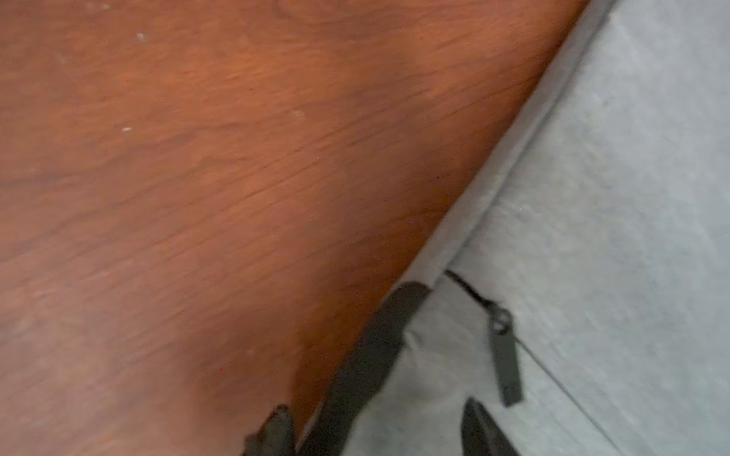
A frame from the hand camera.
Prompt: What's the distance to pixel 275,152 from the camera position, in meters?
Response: It's about 0.125 meters away.

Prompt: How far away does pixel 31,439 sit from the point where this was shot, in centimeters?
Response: Maybe 10.7 centimeters.

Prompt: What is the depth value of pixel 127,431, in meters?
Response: It's roughly 0.113 meters from the lens.

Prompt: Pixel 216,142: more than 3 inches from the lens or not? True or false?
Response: True.

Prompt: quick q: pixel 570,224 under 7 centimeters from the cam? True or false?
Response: False.

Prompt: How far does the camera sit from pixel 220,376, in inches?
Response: Roughly 4.7 inches.

